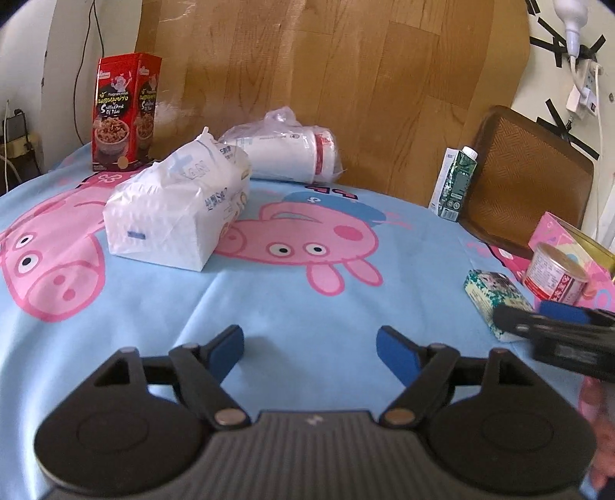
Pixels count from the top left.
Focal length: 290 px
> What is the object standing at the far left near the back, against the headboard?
A red box with food pictured on it
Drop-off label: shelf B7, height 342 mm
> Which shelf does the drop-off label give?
Shelf B7
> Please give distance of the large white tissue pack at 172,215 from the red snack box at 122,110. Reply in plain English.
The 3D distance between the large white tissue pack at 172,215 and the red snack box at 122,110 comes to 29.8 centimetres.
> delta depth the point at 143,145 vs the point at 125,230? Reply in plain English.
Behind the point at 125,230, at a greater camera distance, sits the point at 143,145, by 19.4 centimetres.
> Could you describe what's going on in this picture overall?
A black gripper reaches in over a blue sheet printed with pink cartoon characters, in front of a wooden headboard. Various packaged items are spread around on it, including a red box, white wrapped packs, a can and a small green and white packet. Nothing appears to be held between the gripper's fingers.
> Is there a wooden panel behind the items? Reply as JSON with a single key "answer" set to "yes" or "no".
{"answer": "yes"}
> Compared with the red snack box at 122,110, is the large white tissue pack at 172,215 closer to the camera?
yes
